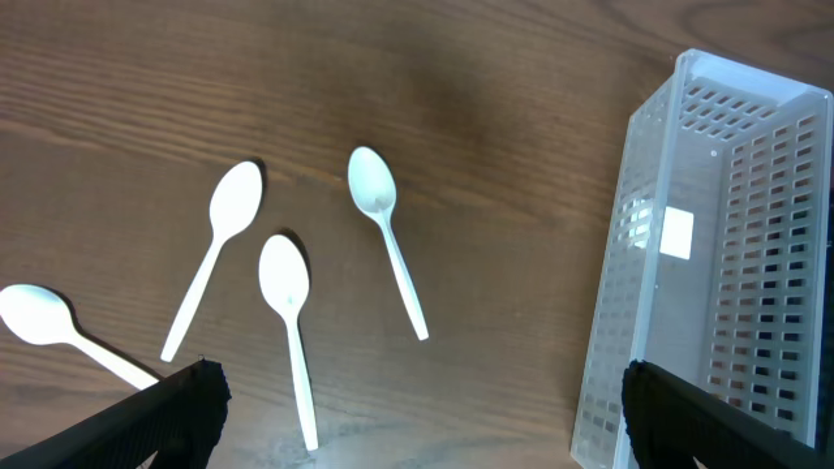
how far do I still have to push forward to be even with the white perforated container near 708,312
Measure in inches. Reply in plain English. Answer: The fingertips would draw even with the white perforated container after a forward move of 9.5 inches.
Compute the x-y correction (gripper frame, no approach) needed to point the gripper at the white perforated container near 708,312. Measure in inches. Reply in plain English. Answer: Aligning the claw with the white perforated container near 708,312 in the tool frame takes 10.2 inches right and 6.2 inches down.
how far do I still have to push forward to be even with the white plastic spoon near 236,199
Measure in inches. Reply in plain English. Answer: The fingertips would draw even with the white plastic spoon near 236,199 after a forward move of 10.0 inches.
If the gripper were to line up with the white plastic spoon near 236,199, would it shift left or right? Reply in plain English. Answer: Aligning the TCP with the white plastic spoon near 236,199 requires a shift to the left.
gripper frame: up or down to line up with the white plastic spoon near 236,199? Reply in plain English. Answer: In gripper coordinates, the vertical direction toward the white plastic spoon near 236,199 is down.
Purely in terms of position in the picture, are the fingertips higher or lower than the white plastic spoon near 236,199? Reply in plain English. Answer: The fingertips are lower in the picture.
